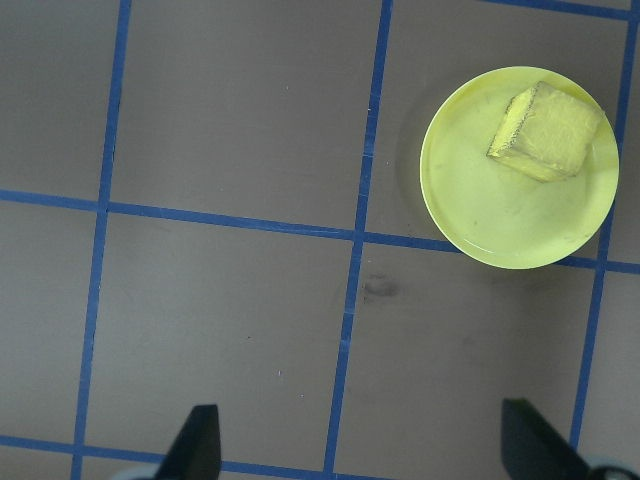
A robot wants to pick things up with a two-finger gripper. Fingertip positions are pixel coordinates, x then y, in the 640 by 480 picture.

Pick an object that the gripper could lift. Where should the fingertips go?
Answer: [[495, 167], [529, 78]]

